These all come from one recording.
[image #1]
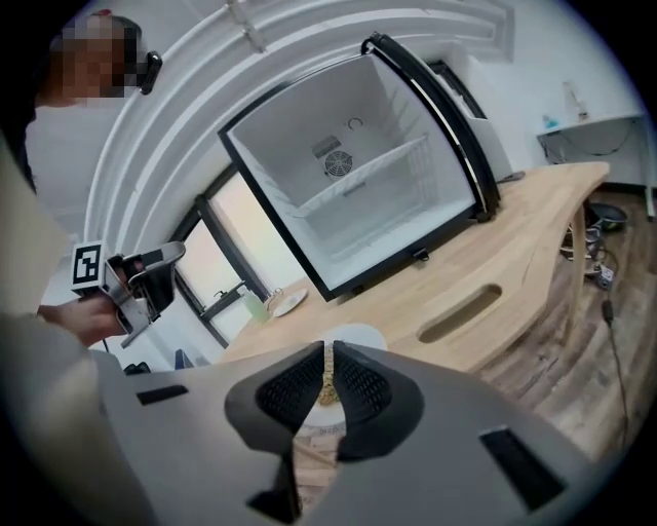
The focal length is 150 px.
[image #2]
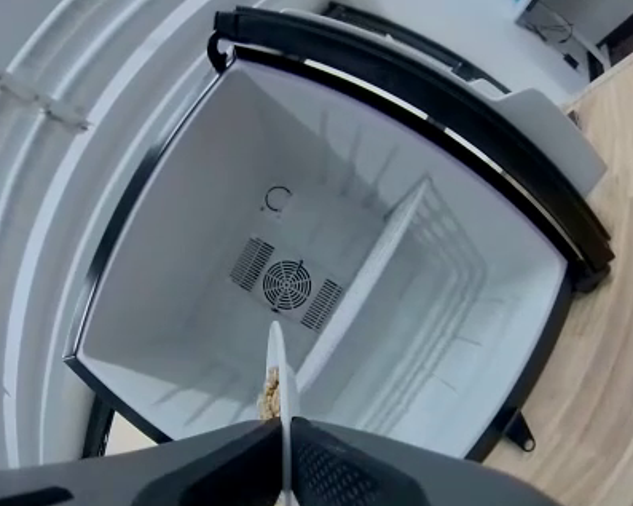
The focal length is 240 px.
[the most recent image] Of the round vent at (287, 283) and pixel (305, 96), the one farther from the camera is the round vent at (287, 283).
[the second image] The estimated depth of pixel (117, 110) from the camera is 741 mm.
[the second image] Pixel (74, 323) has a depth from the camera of 184 mm.
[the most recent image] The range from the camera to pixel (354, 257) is 411 mm.
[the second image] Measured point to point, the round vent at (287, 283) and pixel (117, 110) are 1030 mm apart.
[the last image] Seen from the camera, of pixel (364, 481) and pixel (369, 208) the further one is pixel (369, 208).
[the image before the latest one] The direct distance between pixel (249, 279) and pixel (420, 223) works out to 1243 mm.
